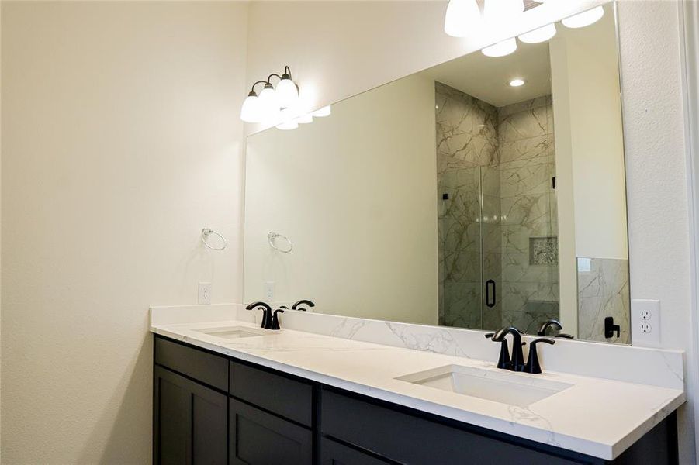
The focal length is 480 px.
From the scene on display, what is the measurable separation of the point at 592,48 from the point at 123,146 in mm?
2034

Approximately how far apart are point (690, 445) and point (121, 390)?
2238mm

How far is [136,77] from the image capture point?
7.88ft

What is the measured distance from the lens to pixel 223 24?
2.75m

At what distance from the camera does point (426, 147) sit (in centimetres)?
187

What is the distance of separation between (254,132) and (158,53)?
62 centimetres

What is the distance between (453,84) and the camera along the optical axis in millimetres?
1753

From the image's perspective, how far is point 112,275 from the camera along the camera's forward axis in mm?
2275

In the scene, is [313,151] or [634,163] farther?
[313,151]

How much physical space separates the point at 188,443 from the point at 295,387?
916mm

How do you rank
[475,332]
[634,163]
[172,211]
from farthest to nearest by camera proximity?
[172,211], [475,332], [634,163]

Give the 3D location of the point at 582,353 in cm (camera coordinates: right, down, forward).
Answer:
(65, 34, 135)

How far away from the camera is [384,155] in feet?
6.66

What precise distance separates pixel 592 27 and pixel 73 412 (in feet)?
8.20

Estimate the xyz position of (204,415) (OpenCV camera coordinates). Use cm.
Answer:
(-59, 75, 197)

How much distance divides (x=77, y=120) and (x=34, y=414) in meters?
1.30

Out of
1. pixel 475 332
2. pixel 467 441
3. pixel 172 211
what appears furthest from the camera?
pixel 172 211

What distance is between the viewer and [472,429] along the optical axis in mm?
1019

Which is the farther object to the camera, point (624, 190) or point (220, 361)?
point (220, 361)

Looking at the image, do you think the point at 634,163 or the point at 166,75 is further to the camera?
the point at 166,75

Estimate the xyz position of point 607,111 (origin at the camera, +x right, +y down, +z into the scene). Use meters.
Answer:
(0.72, -0.34, 1.35)

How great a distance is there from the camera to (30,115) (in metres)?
2.08

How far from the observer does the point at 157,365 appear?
237 cm
